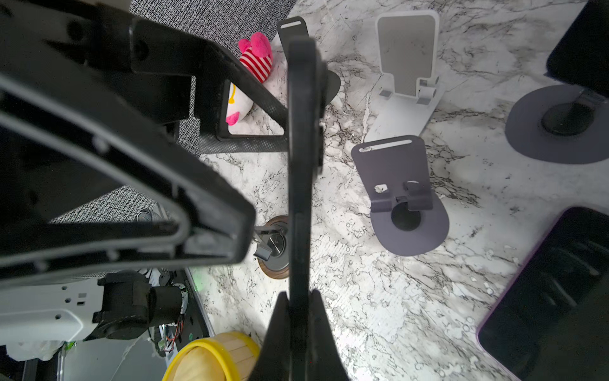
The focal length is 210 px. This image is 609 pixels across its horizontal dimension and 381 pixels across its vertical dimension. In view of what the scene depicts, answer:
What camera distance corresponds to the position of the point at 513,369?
179mm

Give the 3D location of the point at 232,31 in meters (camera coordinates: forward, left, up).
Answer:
(0.563, 0.165, 0.375)

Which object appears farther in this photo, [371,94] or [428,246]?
[371,94]

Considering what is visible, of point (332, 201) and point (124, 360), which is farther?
point (124, 360)

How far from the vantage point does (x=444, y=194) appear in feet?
0.818

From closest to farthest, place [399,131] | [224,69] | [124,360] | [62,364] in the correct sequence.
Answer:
1. [224,69]
2. [399,131]
3. [124,360]
4. [62,364]

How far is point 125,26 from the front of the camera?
0.085 metres

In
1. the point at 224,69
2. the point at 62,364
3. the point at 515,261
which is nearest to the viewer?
the point at 224,69

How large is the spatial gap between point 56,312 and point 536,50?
65.1 centimetres

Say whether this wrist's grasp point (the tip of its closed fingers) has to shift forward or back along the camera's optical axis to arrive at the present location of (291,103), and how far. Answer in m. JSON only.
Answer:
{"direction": "back", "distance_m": 0.038}

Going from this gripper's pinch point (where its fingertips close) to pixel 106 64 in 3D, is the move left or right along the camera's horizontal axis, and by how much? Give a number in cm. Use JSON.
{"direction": "left", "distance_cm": 7.9}

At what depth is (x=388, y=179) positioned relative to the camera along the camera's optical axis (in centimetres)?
20.8

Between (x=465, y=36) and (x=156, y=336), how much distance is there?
28.57 inches

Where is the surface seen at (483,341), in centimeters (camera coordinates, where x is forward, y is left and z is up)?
(19.2, -17.1, -13.4)

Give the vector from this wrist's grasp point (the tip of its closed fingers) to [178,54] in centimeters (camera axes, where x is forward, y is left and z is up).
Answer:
(1.6, 6.0, 11.3)

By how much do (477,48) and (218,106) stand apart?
0.342 meters

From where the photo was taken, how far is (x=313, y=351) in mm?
63

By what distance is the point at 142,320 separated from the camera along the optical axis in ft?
1.124

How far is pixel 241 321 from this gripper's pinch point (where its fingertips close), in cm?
31.1

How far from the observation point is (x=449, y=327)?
21.2cm

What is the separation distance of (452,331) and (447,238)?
0.085 m

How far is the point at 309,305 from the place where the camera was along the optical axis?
0.077m

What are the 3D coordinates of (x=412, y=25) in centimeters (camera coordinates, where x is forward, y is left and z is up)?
(20.9, -11.5, 14.4)

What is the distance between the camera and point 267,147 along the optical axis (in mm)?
144

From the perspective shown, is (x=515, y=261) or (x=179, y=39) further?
(x=515, y=261)

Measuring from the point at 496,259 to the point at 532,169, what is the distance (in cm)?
9.3

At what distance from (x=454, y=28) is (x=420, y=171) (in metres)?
0.255
